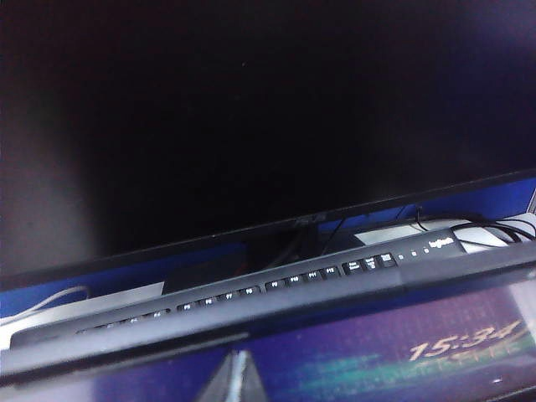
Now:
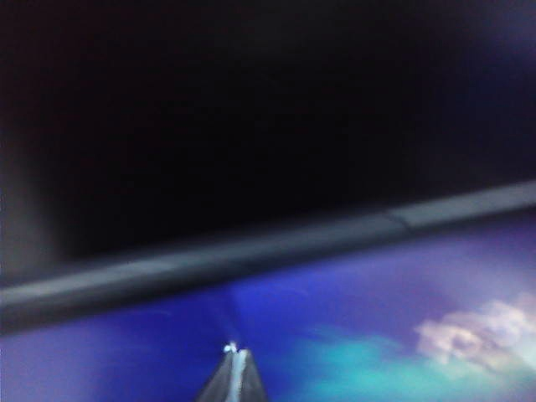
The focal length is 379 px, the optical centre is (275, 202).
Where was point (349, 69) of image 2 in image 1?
[332, 69]
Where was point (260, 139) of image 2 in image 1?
[263, 122]
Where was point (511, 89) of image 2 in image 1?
[473, 85]
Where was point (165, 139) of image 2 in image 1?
[191, 119]
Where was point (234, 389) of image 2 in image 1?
on the gripper
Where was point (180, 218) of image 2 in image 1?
[201, 181]
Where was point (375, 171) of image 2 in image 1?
[357, 151]
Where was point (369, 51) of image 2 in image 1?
[347, 55]
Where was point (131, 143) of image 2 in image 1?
[167, 122]
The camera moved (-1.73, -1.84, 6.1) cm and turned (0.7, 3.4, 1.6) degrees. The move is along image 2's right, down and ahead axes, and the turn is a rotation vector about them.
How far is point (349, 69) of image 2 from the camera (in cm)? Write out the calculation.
Match in image 1: (332, 69)
Lens distortion: small
With the camera's turn undone = (332, 69) rotated by (-0.7, -3.4, -1.6) degrees = (305, 74)
Disparity in x = 305 − 349 = -44 px
Pixels from centre = 305 − 275 = 30 px
Depth = (focal length × move right − pixels from centre × move ahead) ÷ disparity = (379 × (-1.73) − 30 × 6.1) ÷ (-44) = (-655.67 − 183) ÷ (-44) = -838.67 ÷ (-44) = 19.1 cm
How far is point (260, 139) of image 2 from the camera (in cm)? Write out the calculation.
Match in image 1: (263, 122)
Lens distortion: small
With the camera's turn undone = (263, 122) rotated by (-0.7, -3.4, -1.6) degrees = (238, 127)
Disparity in x = 238 − 260 = -22 px
Pixels from centre = 238 − 275 = -37 px
Depth = (focal length × move right − pixels from centre × move ahead) ÷ disparity = (379 × (-1.73) − (-37) × 6.1) ÷ (-22) = (-655.67 − (-225.7)) ÷ (-22) = -429.97 ÷ (-22) = 19.5 cm
